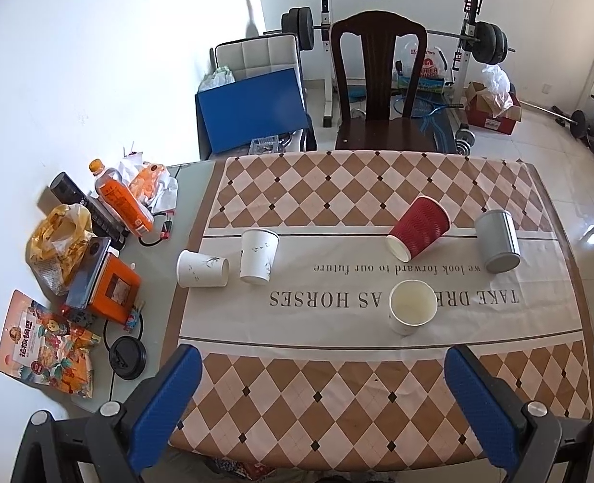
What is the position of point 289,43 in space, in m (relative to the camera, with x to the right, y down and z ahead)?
(-0.053, -0.911, 1.137)

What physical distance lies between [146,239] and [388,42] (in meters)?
1.216

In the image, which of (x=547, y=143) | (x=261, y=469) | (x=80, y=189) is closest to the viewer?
(x=80, y=189)

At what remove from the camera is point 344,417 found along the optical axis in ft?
1.342

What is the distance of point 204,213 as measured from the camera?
0.690m

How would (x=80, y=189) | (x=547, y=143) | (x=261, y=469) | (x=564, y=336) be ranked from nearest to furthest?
1. (x=564, y=336)
2. (x=80, y=189)
3. (x=261, y=469)
4. (x=547, y=143)

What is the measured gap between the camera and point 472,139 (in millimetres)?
1656

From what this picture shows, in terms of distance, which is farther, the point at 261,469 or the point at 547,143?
the point at 547,143

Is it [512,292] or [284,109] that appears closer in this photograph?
[512,292]

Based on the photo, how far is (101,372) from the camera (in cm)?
50.2

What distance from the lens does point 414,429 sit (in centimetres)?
37.7

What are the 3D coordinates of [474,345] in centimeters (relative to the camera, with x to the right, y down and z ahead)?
(31.4, 18.2, 43.3)

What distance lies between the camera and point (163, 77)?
86.8 centimetres

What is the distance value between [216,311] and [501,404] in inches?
21.19

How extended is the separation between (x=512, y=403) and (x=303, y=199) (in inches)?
24.52

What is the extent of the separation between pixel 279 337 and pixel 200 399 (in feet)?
0.620

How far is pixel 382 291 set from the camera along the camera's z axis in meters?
0.520

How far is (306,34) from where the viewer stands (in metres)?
1.585

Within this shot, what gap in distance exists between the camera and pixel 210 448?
0.404 meters

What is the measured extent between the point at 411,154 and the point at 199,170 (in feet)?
1.882

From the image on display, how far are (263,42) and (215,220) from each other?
100.1 cm

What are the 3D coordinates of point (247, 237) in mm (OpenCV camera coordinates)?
(-93, -7, 549)

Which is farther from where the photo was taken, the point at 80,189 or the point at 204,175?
the point at 204,175
